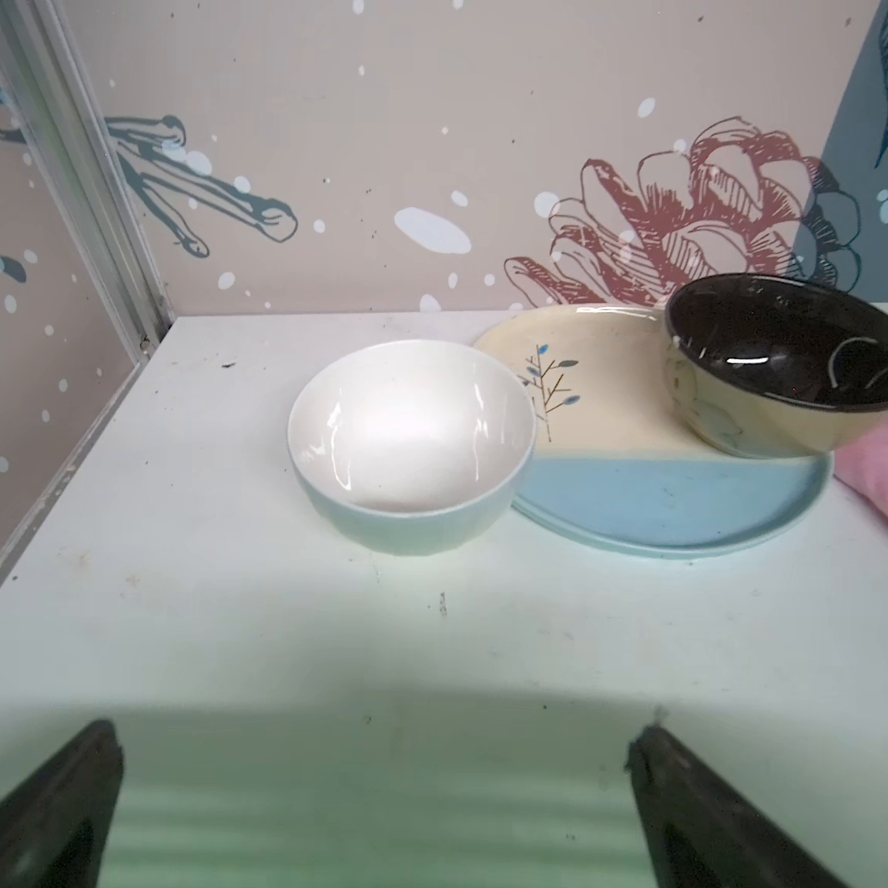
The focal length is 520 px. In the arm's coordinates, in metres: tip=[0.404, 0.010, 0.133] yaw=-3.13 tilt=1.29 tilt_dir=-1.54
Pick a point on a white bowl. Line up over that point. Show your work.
White bowl: at (412, 428)
Going straight down, the gripper lands at: (409, 886)
Error right in the picture ≈ 0.010 m
Error up in the picture ≈ 0.196 m
Picture right, in the arm's axes = (cos(yaw), sin(yaw)) = (cos(-3.13), sin(-3.13)) = (-1.000, -0.012)
Picture up, in the arm's axes = (-sin(yaw), cos(yaw)) = (0.012, -1.000)
Move = error right × picture right + error up × picture up = 0.010 × (-1.000, -0.012) + 0.196 × (0.012, -1.000) = (-0.008, -0.196) m
Goal = tip + move = (0.404, 0.010) + (-0.008, -0.196) = (0.396, -0.186) m
Length of the move = √((-0.008)² + (-0.196)²) = 0.196 m
Lined up before the move (within 0.02 m)? 0.196 ≥ 0.02, so no
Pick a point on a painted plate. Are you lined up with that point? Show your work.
Painted plate: at (628, 486)
Going straight down, the gripper lands at: (409, 886)
Error right in the picture ≈ 0.125 m
Error up in the picture ≈ 0.158 m
Picture right, in the arm's axes = (cos(yaw), sin(yaw)) = (cos(-3.13), sin(-3.13)) = (-1.000, -0.012)
Picture up, in the arm's axes = (-sin(yaw), cos(yaw)) = (0.012, -1.000)
Move = error right × picture right + error up × picture up = 0.125 × (-1.000, -0.012) + 0.158 × (0.012, -1.000) = (-0.123, -0.160) m
Goal = tip + move = (0.404, 0.010) + (-0.123, -0.160) = (0.281, -0.150) m
Length of the move = √((-0.123)² + (-0.160)²) = 0.202 m
Lined up (within 0.02 m)? 0.202 ≥ 0.02, so no
